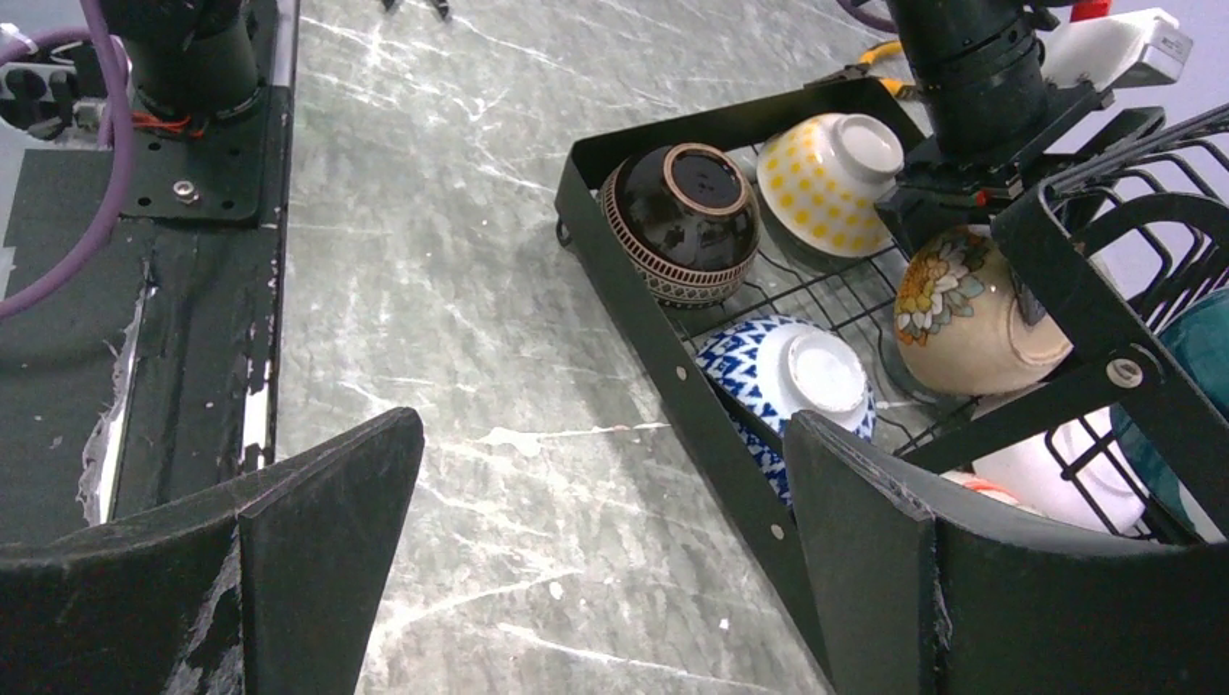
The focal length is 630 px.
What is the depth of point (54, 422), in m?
0.29
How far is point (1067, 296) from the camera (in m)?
0.17
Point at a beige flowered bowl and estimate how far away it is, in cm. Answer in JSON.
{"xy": [974, 354], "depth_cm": 38.6}
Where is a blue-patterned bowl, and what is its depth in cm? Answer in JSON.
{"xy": [783, 365], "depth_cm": 33.8}
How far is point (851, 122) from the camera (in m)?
0.45
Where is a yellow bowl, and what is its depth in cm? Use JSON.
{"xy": [829, 165], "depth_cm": 43.6}
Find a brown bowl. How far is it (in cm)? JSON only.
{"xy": [680, 210], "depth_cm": 36.0}
